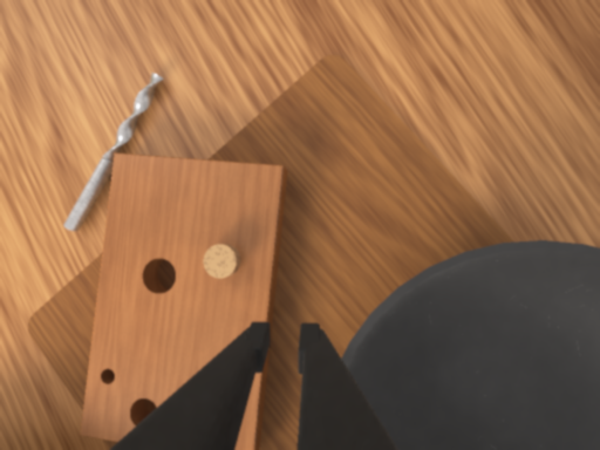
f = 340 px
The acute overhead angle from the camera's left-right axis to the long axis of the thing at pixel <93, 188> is 60 degrees.
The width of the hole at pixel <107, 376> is 7 mm.
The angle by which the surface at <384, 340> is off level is 45 degrees.
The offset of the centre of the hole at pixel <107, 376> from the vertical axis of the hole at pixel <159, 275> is 52 mm.
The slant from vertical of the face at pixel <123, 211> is 90 degrees.
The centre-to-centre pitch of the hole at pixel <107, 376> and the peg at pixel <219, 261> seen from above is 77 mm.
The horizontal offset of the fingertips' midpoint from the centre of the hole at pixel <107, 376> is 92 mm.
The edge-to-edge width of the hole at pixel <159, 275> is 16 mm.
